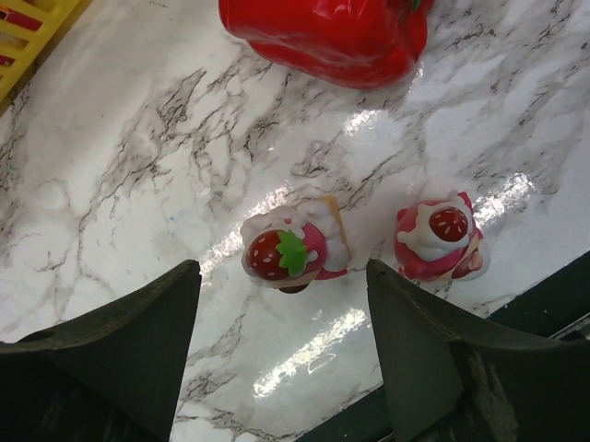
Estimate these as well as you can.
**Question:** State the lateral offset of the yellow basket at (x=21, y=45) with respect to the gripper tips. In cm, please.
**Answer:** left by 15.4 centimeters

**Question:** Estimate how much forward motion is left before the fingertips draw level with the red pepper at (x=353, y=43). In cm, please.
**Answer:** 5.4 centimeters

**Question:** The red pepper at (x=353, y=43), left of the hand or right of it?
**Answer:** right

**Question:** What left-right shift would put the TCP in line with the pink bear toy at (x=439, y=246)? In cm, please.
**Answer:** right by 5.8 centimeters

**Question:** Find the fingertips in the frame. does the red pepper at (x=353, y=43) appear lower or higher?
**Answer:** higher

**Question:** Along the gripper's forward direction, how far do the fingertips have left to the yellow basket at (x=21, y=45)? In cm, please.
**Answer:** 13.5 centimeters

